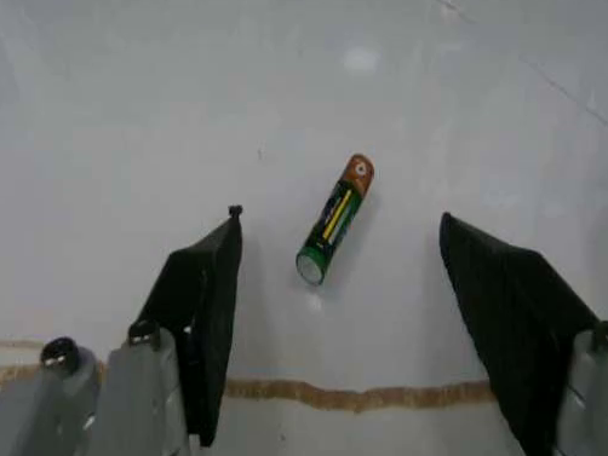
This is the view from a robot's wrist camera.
**Question:** Let me check the distance from the surface at [38, 200] to the small battery at [333, 234]. Measure in inches. Answer in JSON.
**Answer:** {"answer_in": 4.2}

**Question:** Let me check the distance from the surface at [326, 283] to the surface at [509, 7]. Measure in inches. Answer in JSON.
**Answer:** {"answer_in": 6.9}

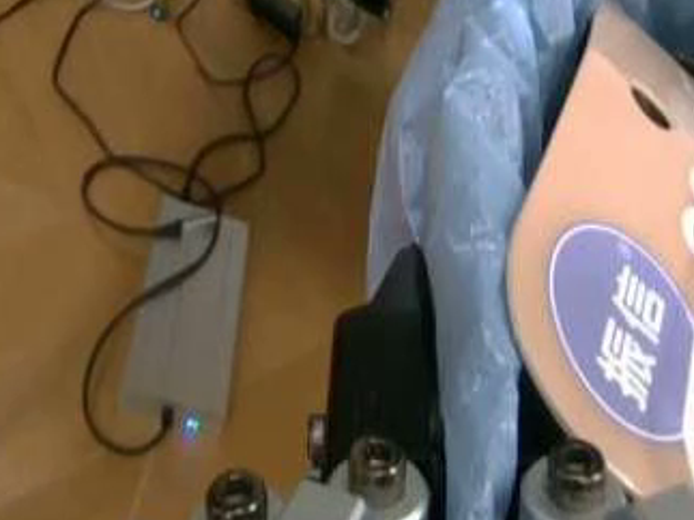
**Question:** Let me check the distance from the surface at [138, 220] to the power strip at [192, 331]. Measure in inches. Answer in JSON.
**Answer:** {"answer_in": 7.2}

**Question:** Let me check the distance from the brown carton at [622, 308] to the bin at [493, 138]. Measure in inches. Answer in JSON.
**Answer:** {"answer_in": 1.5}

